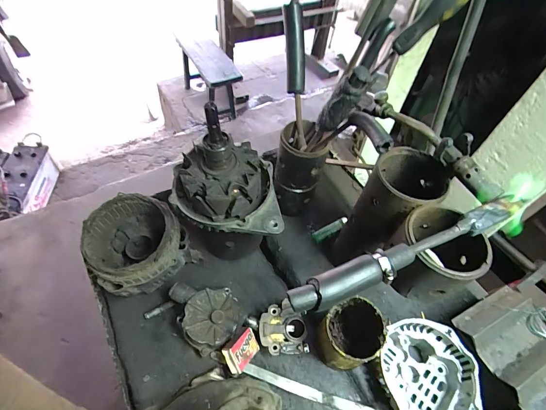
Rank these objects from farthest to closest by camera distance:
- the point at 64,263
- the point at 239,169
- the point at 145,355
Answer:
the point at 64,263
the point at 145,355
the point at 239,169

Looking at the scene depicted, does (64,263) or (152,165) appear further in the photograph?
(152,165)

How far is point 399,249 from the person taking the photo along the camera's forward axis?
0.292 meters

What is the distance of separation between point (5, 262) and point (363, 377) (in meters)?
1.674

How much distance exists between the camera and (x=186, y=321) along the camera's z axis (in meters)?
0.427

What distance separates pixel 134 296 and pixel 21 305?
48.35 inches

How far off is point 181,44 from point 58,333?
2213 mm

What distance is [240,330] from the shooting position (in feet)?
1.492

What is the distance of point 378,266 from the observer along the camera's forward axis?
0.280 metres

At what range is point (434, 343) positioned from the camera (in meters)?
0.437

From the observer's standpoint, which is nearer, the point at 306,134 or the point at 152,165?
the point at 306,134

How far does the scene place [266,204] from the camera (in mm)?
410

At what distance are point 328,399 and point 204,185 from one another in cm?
33.7

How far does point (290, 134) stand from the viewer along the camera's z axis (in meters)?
0.515

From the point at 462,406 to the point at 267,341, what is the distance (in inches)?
10.39

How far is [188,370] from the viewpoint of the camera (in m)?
0.444

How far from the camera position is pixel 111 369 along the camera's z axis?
1240 mm

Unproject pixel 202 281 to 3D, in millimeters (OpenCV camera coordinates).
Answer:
(-122, 132, 528)

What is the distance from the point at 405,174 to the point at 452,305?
266 millimetres

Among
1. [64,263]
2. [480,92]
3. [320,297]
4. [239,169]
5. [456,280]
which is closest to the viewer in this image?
[320,297]

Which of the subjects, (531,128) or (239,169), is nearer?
(239,169)

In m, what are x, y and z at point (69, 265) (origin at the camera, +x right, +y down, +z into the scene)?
(-0.953, 0.285, 1.425)

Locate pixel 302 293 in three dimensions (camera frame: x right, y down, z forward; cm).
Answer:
(2.5, 7.8, 26.7)
